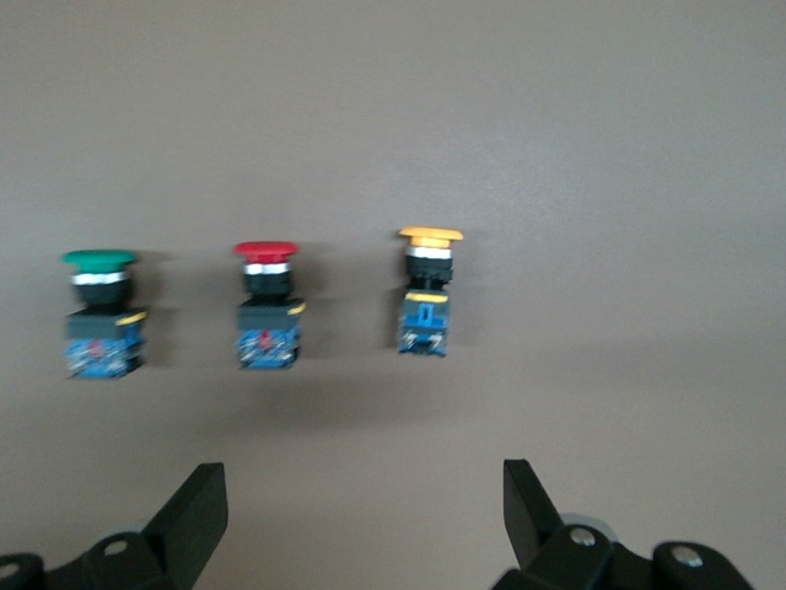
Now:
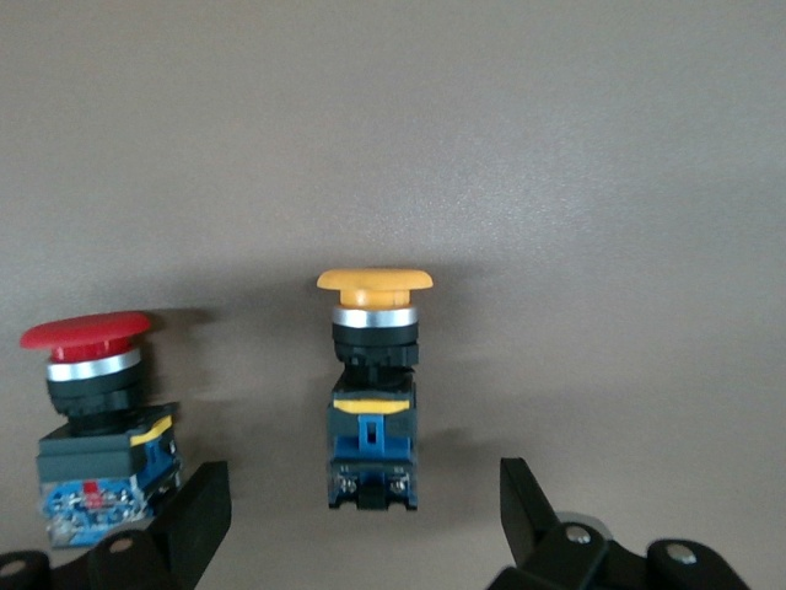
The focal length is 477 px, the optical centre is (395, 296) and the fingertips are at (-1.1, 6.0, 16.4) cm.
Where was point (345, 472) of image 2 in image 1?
[409, 334]
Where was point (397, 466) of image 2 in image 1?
[437, 333]
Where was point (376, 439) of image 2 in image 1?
[427, 317]
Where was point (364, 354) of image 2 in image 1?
[425, 271]
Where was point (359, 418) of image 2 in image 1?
[420, 304]
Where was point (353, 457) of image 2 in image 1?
[414, 326]
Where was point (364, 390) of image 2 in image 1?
[424, 290]
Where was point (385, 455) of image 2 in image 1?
[431, 326]
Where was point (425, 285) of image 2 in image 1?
[458, 238]
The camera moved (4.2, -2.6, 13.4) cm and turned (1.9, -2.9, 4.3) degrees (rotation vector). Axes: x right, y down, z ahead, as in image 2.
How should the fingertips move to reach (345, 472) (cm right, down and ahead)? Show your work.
Same point in image 1: (409, 334)
Lens distortion: small
Corrected for the turn = (409, 334) rotated by (-1.9, 2.9, -4.3) degrees = (437, 348)
Parallax in y = 348 − 472 = -124 px
Pixels from centre = 348 − 296 = 52 px
Depth = (focal length × move down − pixels from centre × move ahead) / parallax = (477 × (-2.6) − 52 × 13.4) / (-124) = (-1240.2 − 696.8) / (-124) = -1937 / (-124) = 15.6 cm
Right of the camera = (x − centre x) × depth / focal length = (345 − 395) × 15.6 / 477 = -1.6 cm
Down from the camera = (y − centre y) × depth / focal length = (472 − 296) × 15.6 / 477 = 5.8 cm
From the fingertips = (right, down, depth) − fingertips = (-1.6, 5.8, 15.6) − (-1.1, 6.0, 16.4) = (-0.5, -0.2, -0.8) cm
Would closing now pinch that exact spot? yes
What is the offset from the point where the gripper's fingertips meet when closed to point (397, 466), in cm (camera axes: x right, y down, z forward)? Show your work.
Same point in image 1: (437, 333)
Lens distortion: small
Corrected for the turn = (437, 333) rotated by (-1.9, 2.9, -4.3) degrees = (465, 345)
Parallax in y = 345 − 466 = -121 px
Pixels from centre = 345 − 296 = 49 px
Depth = (focal length × move down − pixels from centre × move ahead) / parallax = (477 × (-2.6) − 49 × 13.4) / (-121) = (-1240.2 − 656.6) / (-121) = -1896.8 / (-121) = 15.7 cm
Right of the camera = (x − centre x) × depth / focal length = (397 − 395) × 15.7 / 477 = 0.1 cm
Down from the camera = (y − centre y) × depth / focal length = (466 − 296) × 15.7 / 477 = 5.6 cm
From the fingertips = (right, down, depth) − fingertips = (0.1, 5.6, 15.7) − (-1.1, 6.0, 16.4) = (1.2, -0.4, -0.7) cm
Would closing now pinch that exact spot? yes
